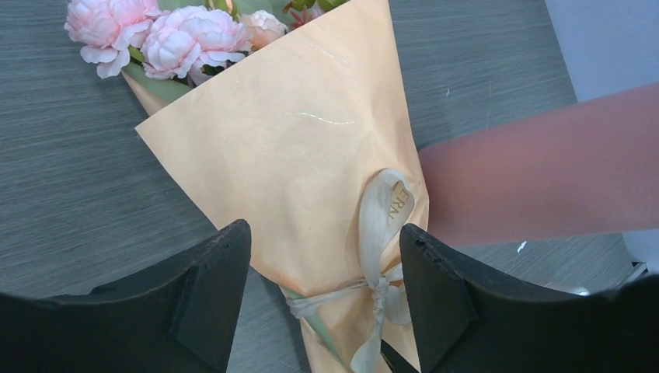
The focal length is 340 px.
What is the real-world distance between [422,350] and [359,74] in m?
0.21

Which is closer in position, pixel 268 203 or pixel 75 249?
pixel 268 203

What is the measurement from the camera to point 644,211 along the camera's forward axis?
0.22 m

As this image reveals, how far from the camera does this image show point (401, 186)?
271 mm

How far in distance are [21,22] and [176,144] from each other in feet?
0.65

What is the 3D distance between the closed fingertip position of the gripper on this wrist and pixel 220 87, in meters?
0.12

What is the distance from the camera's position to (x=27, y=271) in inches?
9.38

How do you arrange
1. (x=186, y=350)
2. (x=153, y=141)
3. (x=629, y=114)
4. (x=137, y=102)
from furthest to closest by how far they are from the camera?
1. (x=137, y=102)
2. (x=629, y=114)
3. (x=153, y=141)
4. (x=186, y=350)

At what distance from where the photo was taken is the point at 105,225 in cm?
26.3

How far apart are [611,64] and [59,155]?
794mm

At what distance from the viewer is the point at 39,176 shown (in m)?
0.25

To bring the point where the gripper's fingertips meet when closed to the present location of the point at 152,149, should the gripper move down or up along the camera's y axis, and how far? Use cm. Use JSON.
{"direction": "up", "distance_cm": 3.9}

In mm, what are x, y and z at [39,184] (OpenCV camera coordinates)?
(-217, -3, 248)

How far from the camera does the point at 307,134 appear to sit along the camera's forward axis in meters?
0.24

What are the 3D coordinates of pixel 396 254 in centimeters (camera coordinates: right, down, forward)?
(5.7, 5.6, 28.6)

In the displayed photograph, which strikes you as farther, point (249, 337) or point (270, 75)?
point (249, 337)

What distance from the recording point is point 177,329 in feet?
0.26

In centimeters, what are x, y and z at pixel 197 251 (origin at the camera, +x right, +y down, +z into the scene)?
(-4.2, 2.0, 10.6)

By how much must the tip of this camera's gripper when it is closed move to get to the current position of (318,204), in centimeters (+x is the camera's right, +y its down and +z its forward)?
(-0.6, -0.6, 10.4)

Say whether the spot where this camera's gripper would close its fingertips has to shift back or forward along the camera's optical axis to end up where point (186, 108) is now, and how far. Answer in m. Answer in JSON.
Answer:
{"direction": "forward", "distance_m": 0.042}

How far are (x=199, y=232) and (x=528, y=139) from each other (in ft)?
0.94

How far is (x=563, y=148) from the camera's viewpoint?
24.3 centimetres

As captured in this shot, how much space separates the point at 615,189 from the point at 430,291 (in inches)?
7.79

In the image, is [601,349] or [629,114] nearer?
[601,349]

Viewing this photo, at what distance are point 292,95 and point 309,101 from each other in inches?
0.54

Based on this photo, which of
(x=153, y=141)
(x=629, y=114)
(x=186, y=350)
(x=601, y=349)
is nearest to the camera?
(x=601, y=349)

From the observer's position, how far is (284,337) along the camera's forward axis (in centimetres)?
31.3
